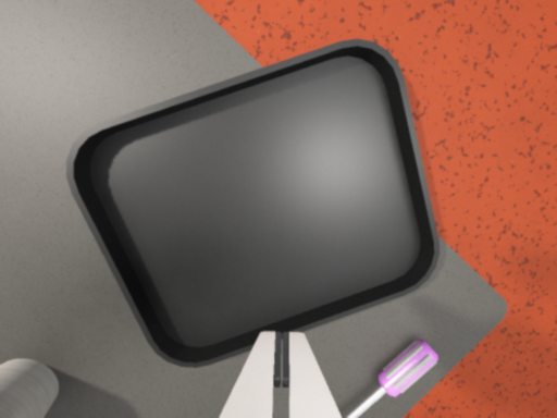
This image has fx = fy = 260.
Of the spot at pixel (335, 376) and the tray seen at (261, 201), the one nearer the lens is the tray seen at (261, 201).
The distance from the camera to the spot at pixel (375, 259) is 246 mm.
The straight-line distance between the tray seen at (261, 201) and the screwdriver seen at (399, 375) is 214 mm.
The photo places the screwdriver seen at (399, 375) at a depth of 253 mm.
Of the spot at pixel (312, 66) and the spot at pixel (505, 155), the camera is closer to the spot at pixel (312, 66).
